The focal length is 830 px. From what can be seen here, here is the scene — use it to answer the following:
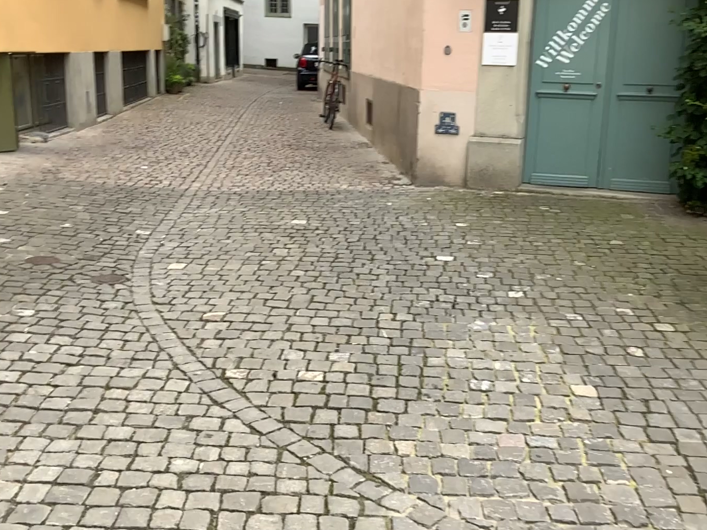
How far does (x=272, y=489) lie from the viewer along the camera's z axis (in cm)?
272

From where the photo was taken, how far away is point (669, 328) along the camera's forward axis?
4246 mm

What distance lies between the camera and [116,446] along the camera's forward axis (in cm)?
294

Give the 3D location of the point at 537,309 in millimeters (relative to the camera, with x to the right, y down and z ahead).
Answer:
(1003, 244, 4495)

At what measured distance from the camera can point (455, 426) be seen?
3.20m

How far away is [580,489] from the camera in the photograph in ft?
9.19

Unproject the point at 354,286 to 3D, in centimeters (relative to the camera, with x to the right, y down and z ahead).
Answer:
(0, 12, 484)

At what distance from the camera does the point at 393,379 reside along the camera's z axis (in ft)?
11.8

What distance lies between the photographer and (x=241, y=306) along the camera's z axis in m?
4.49

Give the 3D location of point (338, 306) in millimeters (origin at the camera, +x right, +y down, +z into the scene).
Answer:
(-81, 222, 4517)

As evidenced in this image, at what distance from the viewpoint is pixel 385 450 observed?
3012 millimetres

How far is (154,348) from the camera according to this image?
12.7 ft
